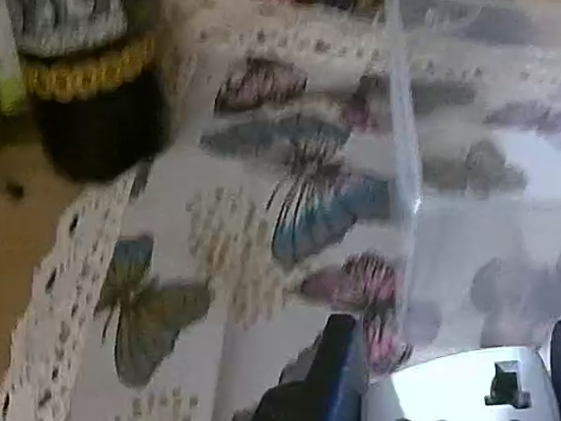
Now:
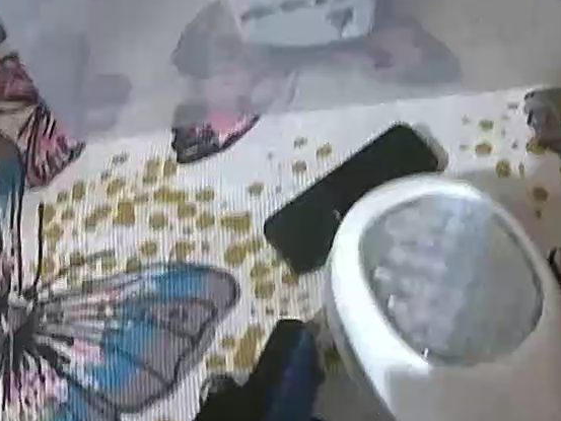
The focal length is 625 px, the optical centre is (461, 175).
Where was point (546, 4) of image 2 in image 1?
out of view
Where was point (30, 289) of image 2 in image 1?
out of view
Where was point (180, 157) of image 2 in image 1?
hidden
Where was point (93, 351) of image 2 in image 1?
out of view
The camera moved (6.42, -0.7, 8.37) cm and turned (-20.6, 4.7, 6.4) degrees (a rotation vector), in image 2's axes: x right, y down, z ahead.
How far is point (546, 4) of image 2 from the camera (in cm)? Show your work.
Same point in image 1: out of view, so can't triangulate
Depth: about 14.6 cm
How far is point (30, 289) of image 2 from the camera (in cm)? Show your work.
Same point in image 1: out of view, so can't triangulate
Depth: about 11.9 cm
